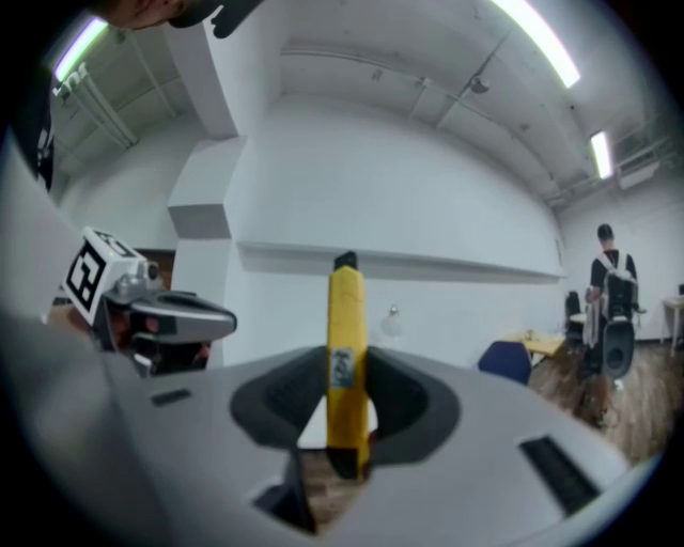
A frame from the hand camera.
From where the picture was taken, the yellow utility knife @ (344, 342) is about 11 cm away.
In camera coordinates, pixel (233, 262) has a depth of 81 cm.
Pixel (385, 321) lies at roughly 90 cm from the camera.
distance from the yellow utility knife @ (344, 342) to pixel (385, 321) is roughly 85 cm
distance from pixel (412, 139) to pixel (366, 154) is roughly 61 cm
